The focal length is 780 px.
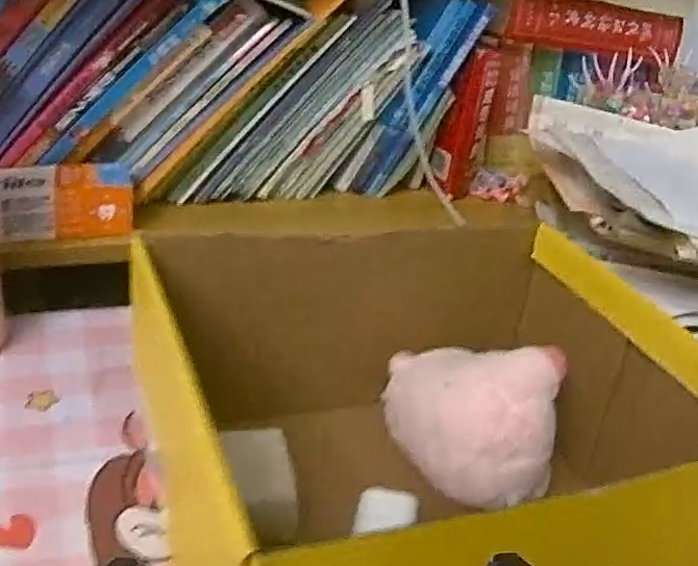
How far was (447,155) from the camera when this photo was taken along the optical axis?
0.692m

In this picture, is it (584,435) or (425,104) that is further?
(425,104)

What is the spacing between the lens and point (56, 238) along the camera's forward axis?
534 millimetres

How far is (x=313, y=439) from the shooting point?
42.8 centimetres

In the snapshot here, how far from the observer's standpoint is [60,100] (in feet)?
1.798

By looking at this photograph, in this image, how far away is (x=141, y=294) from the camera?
0.351 metres

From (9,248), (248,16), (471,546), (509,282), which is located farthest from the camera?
(248,16)

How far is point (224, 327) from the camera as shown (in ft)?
1.315

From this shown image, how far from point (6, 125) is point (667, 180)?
50.3cm

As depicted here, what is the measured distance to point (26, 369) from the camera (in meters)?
0.455

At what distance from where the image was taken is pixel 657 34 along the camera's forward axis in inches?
28.00

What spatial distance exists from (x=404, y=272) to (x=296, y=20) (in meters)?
0.267

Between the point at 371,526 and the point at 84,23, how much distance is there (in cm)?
42.3

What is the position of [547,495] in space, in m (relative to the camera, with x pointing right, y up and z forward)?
(0.106, -0.111, 0.391)

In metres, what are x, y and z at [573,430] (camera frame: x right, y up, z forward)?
(0.127, -0.081, 0.422)

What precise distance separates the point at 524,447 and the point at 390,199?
14.43 inches

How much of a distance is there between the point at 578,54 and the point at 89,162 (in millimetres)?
455

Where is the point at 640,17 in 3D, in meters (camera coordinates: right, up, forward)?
(0.283, 0.267, 0.697)

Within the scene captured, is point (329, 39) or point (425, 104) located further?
point (425, 104)

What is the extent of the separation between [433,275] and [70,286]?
29.7 cm

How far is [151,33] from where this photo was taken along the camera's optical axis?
0.548 meters

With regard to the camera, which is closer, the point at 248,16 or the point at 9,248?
the point at 9,248

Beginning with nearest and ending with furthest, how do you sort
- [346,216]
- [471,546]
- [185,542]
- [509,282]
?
[471,546] → [185,542] → [509,282] → [346,216]
